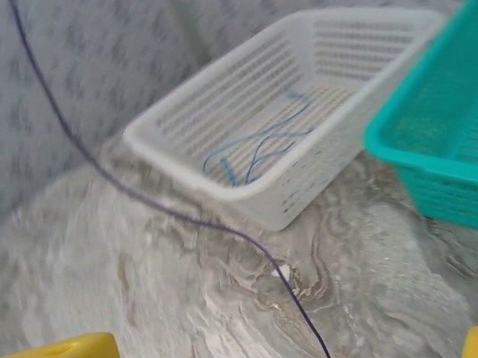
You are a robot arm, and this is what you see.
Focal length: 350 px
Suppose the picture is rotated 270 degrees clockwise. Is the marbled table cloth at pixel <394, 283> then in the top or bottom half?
Top.

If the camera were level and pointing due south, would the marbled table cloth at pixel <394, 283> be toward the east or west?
West.

